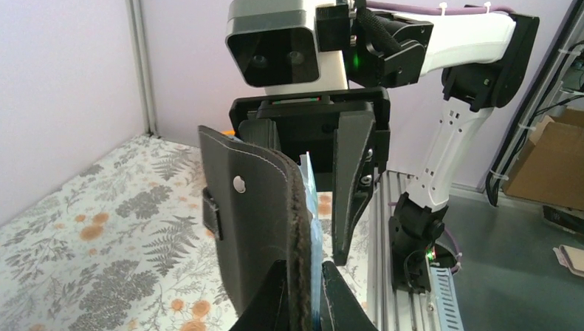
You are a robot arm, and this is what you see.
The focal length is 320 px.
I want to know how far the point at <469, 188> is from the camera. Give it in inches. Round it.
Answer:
From the lens, the point at <469, 188> is about 35 inches away.
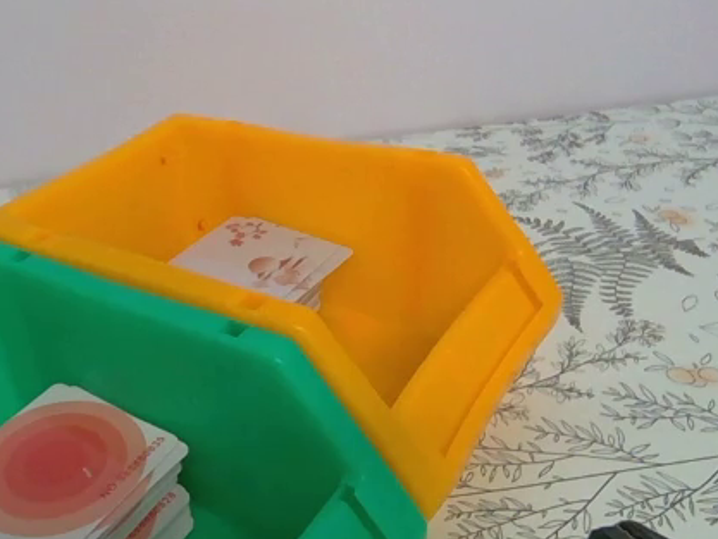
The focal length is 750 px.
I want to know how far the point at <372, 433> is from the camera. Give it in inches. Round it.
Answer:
From the lens, the point at <372, 433> is about 8 inches away.
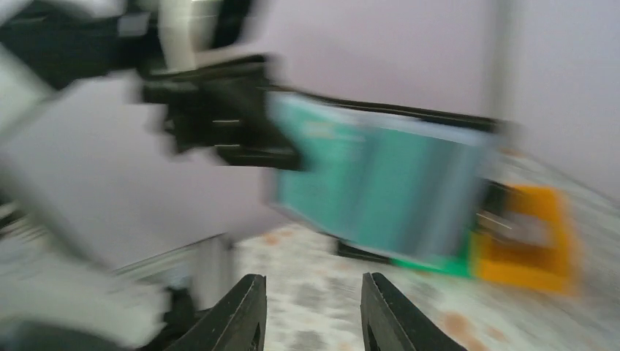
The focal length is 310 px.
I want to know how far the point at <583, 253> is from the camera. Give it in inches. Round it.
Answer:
From the lens, the point at <583, 253> is about 20 inches away.
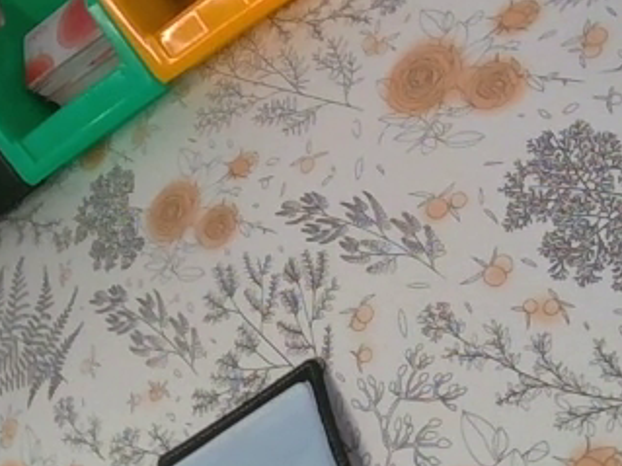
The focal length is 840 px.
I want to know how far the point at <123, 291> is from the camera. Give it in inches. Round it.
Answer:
From the lens, the point at <123, 291> is about 20 inches away.
